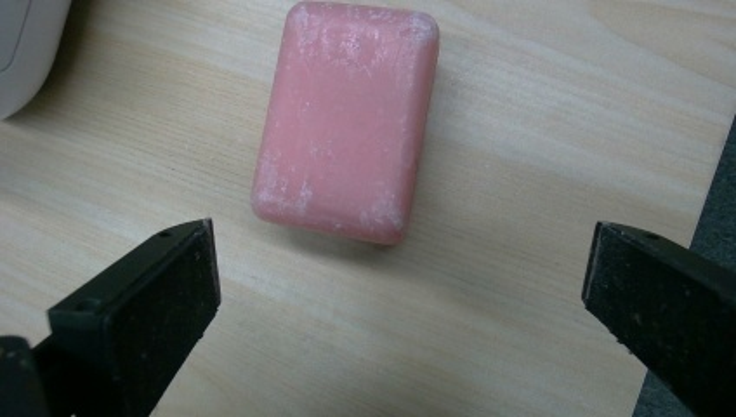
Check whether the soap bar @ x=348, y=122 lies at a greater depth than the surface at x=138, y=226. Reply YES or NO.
NO
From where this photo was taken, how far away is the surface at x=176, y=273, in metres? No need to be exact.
0.07
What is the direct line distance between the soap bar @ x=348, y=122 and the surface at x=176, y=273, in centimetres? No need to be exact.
7
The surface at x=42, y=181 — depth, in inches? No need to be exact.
7
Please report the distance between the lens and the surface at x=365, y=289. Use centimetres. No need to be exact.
15
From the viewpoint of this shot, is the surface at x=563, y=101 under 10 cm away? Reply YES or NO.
NO
